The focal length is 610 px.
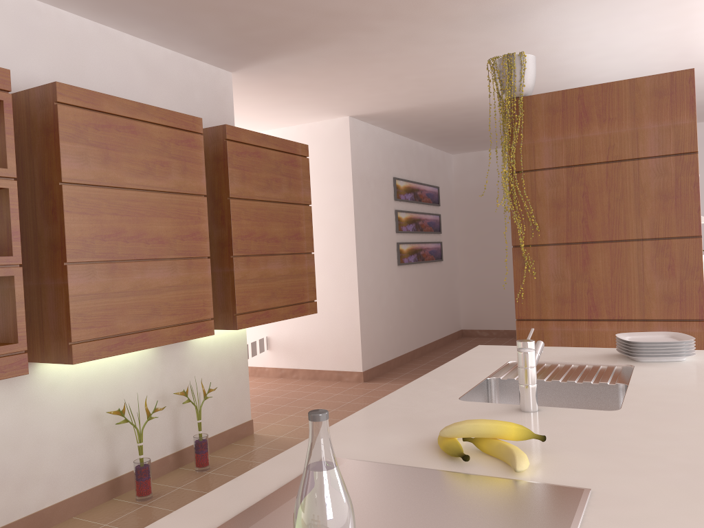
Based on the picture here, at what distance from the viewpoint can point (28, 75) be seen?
286 centimetres

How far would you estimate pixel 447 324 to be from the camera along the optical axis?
7.89 metres

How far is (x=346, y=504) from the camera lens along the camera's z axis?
2.13ft

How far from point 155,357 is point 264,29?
196 cm

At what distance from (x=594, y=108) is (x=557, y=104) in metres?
0.18

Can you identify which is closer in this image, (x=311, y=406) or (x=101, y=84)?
(x=101, y=84)

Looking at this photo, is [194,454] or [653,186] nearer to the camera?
[653,186]

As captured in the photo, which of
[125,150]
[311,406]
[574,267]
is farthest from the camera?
[311,406]

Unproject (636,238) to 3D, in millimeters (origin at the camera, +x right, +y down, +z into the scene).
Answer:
(1414, -128, 3032)

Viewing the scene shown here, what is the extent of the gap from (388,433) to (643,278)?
2.17 meters

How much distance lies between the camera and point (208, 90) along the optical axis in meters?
3.97

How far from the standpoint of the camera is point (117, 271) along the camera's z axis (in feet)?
9.23

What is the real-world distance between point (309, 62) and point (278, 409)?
8.68 feet

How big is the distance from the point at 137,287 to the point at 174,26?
1.47m

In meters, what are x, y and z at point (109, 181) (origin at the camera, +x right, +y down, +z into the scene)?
(-1.11, -0.38, 2.79)

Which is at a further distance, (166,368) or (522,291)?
(166,368)

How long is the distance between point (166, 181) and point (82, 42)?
84cm

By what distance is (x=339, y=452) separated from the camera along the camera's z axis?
49.3 inches

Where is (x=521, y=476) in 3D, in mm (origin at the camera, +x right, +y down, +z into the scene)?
(297, 372, 1070)

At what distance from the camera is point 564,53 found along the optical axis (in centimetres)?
416

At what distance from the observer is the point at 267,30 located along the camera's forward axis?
346 cm

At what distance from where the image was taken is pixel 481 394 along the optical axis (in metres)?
1.84

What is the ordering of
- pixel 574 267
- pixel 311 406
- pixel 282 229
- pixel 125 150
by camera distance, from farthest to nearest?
pixel 311 406 > pixel 282 229 > pixel 574 267 > pixel 125 150
